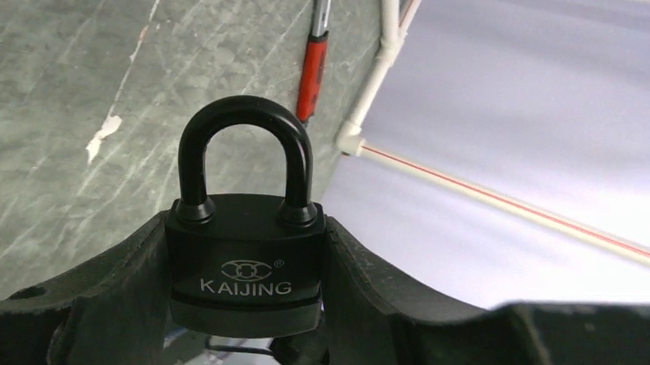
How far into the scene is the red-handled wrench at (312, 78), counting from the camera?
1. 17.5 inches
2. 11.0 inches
1
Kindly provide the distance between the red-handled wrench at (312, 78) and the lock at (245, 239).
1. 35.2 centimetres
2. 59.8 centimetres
1
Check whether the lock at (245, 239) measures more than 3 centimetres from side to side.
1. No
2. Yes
2
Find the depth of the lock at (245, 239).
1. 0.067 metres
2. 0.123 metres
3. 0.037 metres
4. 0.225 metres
2
